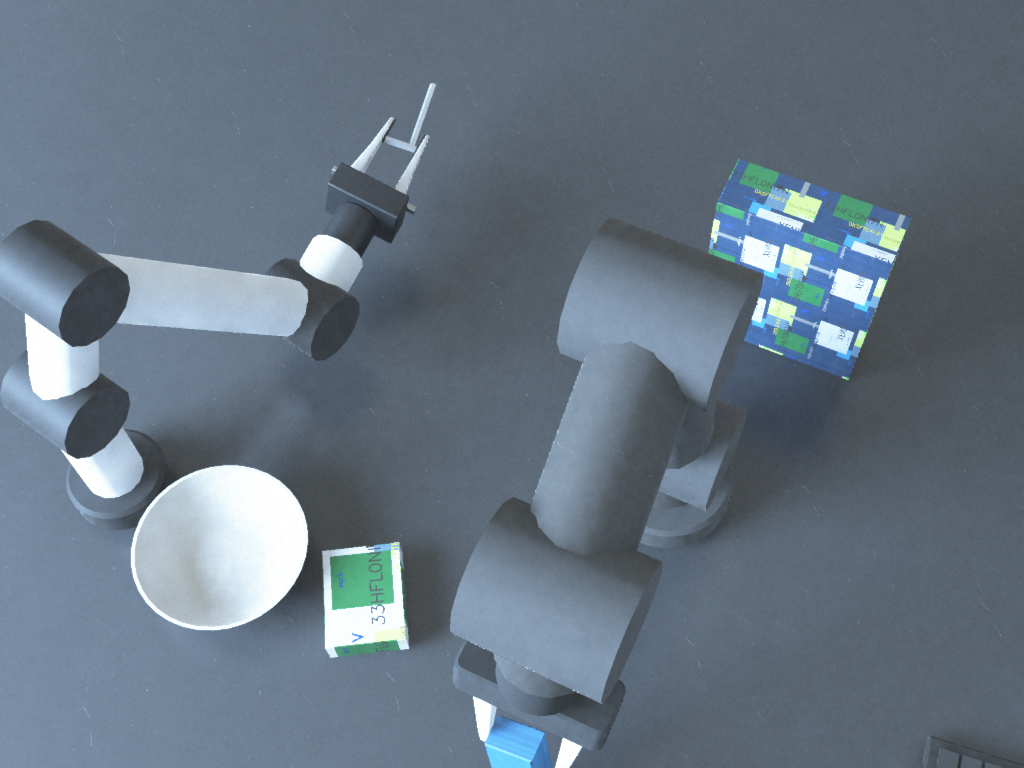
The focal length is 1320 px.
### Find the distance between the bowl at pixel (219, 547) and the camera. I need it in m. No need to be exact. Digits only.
1.2

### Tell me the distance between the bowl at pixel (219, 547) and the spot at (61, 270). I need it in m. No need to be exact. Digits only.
0.3

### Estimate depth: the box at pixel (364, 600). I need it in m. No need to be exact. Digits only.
1.2

